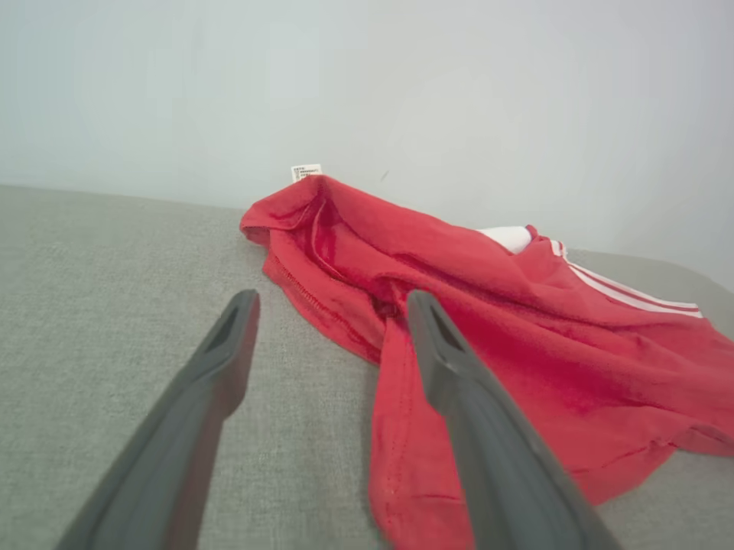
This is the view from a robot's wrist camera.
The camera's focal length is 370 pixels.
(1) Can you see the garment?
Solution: yep
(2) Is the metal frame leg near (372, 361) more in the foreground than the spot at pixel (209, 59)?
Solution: The camera can't see the metal frame leg from here.
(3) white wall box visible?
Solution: nope
